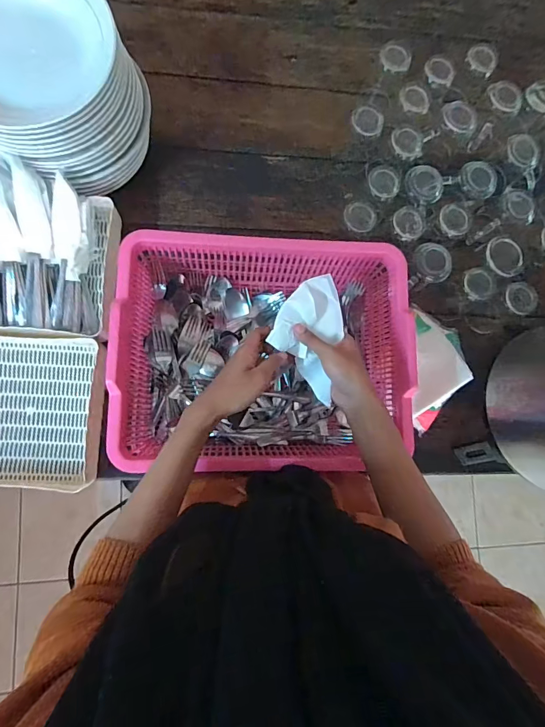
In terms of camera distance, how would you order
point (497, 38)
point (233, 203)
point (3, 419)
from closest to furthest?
1. point (3, 419)
2. point (233, 203)
3. point (497, 38)

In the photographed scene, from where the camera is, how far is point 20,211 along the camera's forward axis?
533 mm

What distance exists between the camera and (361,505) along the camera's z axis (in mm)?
468

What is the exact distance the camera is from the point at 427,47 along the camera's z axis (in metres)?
0.71

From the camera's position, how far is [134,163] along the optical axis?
1.932 feet

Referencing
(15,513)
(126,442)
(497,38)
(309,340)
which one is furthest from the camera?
(15,513)

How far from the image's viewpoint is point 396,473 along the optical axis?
0.42m

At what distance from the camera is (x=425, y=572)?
0.39 meters

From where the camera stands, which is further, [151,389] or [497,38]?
[497,38]

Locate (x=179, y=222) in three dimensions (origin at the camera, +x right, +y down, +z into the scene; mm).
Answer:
(-154, -234, 640)

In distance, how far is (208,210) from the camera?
2.134 ft

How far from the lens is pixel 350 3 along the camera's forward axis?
728mm

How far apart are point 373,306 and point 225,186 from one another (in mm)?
322

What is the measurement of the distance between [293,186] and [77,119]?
0.33 metres

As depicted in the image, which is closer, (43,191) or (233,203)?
(43,191)

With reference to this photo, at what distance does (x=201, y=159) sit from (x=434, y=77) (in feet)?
1.31

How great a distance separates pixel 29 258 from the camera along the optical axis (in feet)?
1.84

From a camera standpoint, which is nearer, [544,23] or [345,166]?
[345,166]

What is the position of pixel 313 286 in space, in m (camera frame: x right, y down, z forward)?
(0.050, -0.094, 0.470)

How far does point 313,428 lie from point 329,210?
0.38m

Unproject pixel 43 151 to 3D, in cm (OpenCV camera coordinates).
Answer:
(-29.8, -27.5, 50.2)

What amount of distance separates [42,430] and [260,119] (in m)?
0.63

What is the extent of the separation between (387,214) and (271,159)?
0.726 feet
